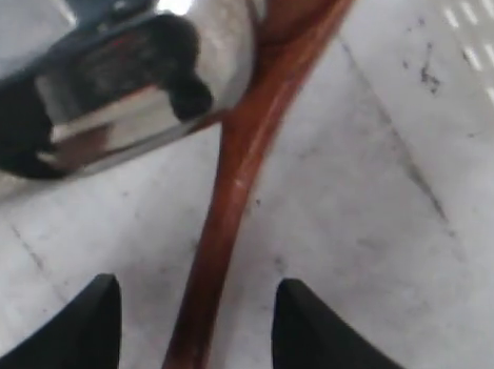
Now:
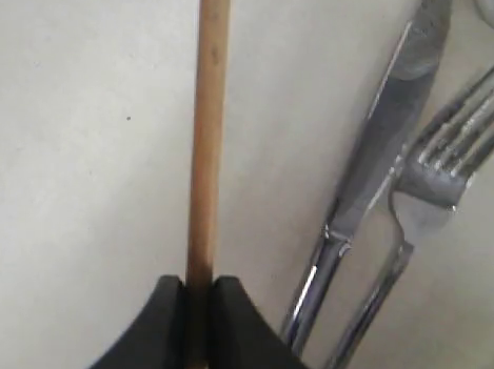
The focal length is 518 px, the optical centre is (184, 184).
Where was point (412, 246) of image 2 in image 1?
out of view
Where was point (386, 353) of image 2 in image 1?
out of view
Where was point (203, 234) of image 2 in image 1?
moved
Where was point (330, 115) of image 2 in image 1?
out of view
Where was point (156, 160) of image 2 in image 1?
out of view
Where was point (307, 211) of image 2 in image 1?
out of view
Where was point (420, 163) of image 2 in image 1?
out of view
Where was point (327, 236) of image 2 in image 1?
out of view
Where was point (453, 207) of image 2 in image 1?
out of view
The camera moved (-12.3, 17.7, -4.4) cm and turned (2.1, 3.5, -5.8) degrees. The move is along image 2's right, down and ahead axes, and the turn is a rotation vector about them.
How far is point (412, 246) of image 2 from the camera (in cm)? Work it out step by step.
Same point in image 1: out of view, so can't triangulate
Depth by eye: about 20.7 cm
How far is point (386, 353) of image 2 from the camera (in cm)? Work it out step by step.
Same point in image 1: out of view, so can't triangulate
Depth by eye: about 21.6 cm
